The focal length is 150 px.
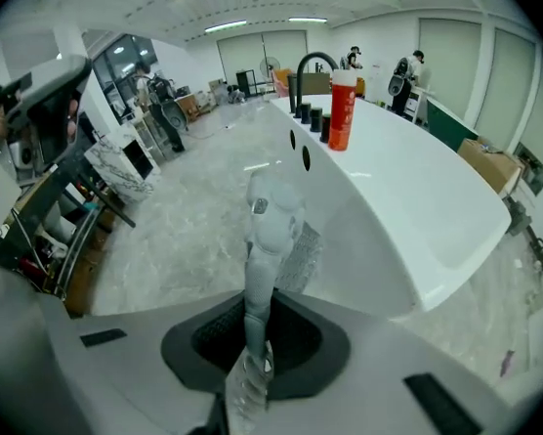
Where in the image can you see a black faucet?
(299, 80)

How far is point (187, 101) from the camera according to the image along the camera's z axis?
3049 mm

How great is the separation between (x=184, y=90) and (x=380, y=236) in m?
6.669

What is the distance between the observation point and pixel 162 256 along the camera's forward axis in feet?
2.915

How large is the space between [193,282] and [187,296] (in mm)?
93

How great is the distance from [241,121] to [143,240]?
2.663 m

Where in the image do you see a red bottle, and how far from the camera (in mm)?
(342, 108), 296 mm

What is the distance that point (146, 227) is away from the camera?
1.082 meters

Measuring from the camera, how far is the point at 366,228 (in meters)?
0.292

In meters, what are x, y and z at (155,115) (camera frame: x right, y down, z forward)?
(-1.631, -1.462, 1.488)

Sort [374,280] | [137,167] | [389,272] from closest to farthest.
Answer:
[389,272]
[374,280]
[137,167]

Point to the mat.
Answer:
(300, 266)

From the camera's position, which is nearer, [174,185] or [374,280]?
[374,280]

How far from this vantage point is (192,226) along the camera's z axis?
1033 mm

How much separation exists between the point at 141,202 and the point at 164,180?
0.398 m

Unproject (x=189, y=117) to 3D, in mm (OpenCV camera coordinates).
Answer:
(-2300, -2872, 3370)

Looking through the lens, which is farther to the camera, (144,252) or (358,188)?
(144,252)

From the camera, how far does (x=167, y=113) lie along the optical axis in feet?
4.689

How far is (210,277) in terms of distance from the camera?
0.784 metres

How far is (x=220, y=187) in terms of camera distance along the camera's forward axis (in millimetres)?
1291
